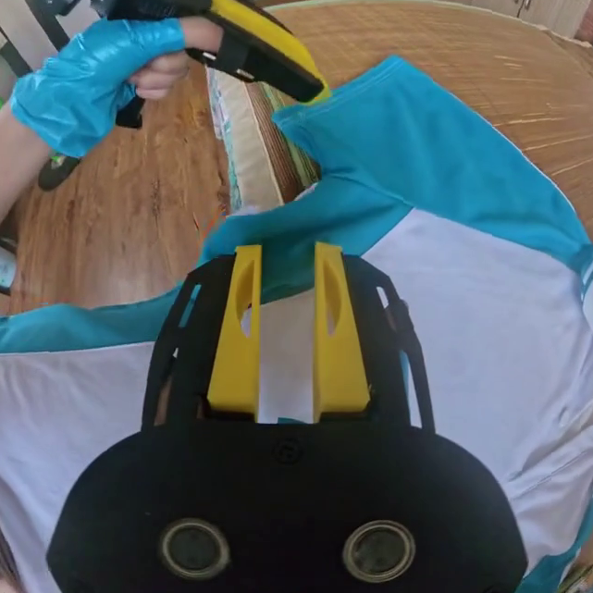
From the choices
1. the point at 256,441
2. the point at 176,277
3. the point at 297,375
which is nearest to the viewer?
the point at 256,441

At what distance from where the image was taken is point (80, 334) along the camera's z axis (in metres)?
0.185

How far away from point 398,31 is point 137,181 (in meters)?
1.203

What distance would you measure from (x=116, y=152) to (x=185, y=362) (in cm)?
160.3

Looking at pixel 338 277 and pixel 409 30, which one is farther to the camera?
pixel 409 30

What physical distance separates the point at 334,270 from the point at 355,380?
0.045 meters

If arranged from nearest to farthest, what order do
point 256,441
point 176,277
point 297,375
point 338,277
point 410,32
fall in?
1. point 256,441
2. point 338,277
3. point 297,375
4. point 410,32
5. point 176,277

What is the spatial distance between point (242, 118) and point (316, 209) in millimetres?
185

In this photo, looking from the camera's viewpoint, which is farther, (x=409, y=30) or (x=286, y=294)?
(x=409, y=30)

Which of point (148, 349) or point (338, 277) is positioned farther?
point (148, 349)

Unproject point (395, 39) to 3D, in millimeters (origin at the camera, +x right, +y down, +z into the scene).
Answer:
(184, -437, 285)

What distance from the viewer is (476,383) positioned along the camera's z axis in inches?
6.67

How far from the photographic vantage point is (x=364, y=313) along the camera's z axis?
8.6 centimetres

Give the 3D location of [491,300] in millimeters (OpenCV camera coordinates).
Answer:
(164, 10, 184)

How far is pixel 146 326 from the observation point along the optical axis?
200mm

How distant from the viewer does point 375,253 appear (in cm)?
19.9

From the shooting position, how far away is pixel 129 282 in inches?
36.07

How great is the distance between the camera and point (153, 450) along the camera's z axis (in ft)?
0.156

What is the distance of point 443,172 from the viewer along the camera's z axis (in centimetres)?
21.2

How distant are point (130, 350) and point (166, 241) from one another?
87.4 cm

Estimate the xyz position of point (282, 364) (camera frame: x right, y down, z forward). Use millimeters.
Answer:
(-10, 48, 181)

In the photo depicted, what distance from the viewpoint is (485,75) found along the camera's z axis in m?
0.260

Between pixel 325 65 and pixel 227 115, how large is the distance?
0.164 metres
